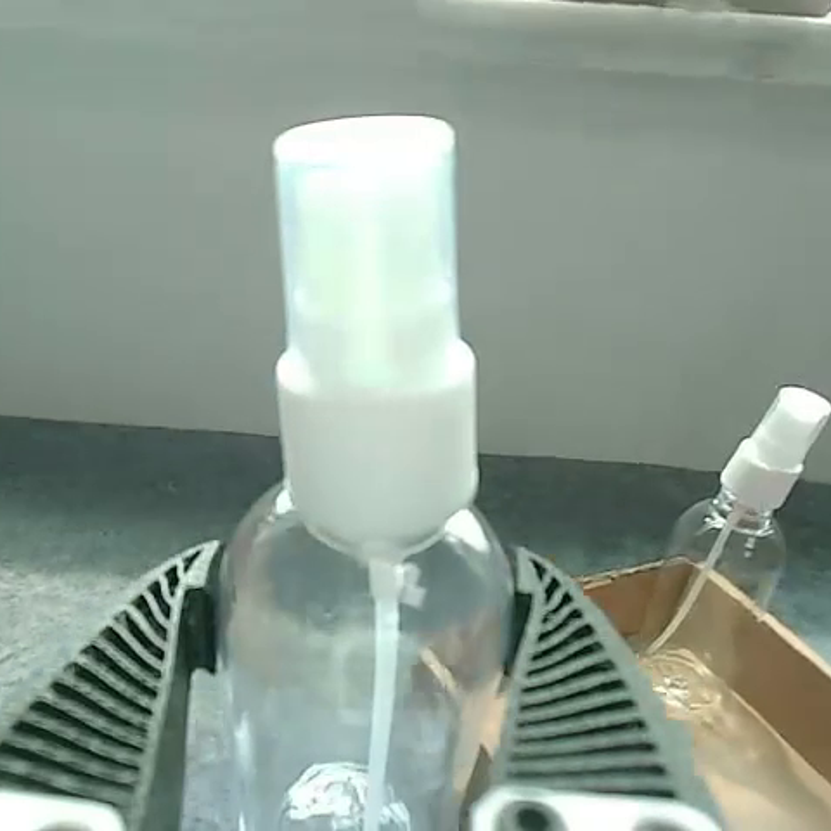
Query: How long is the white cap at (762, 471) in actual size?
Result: Maybe 48 millimeters.
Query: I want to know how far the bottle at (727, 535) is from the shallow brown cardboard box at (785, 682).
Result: They're about 79 millimeters apart.
